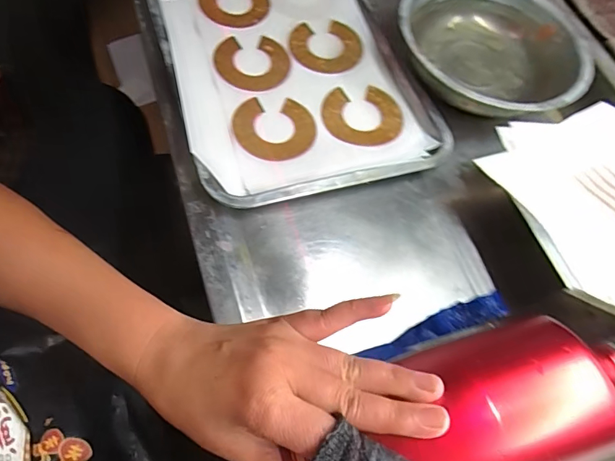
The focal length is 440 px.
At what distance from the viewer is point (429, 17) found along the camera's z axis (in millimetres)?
525

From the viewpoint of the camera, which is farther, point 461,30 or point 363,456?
point 461,30

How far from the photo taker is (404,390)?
23.7 centimetres

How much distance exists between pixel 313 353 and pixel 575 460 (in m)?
0.147

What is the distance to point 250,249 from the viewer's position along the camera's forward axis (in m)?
0.384

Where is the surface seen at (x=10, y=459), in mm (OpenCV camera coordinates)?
(-179, 138, 242)

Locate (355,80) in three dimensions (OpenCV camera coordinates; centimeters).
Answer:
(4.9, -16.5, 49.2)

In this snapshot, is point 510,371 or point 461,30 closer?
point 510,371

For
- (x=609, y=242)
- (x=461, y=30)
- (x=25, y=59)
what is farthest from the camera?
(x=25, y=59)

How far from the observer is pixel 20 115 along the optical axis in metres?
1.091

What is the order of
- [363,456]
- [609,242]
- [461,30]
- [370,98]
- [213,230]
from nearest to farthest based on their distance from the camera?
[363,456], [213,230], [609,242], [370,98], [461,30]

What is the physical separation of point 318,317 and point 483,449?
0.109 meters

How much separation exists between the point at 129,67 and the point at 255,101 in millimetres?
911

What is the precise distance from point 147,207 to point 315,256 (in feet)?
3.658

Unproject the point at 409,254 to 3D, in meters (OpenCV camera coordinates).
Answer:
(0.091, 0.022, 0.417)

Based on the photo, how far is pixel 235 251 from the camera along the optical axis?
1.246 feet

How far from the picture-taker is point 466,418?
25.1 cm

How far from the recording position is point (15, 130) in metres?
1.088

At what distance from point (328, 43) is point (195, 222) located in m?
0.273

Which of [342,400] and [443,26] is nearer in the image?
[342,400]

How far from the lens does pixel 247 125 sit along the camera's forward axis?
44.1 cm

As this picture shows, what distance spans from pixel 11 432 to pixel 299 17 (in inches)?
19.33

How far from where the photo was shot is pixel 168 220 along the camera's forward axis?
1.407 meters
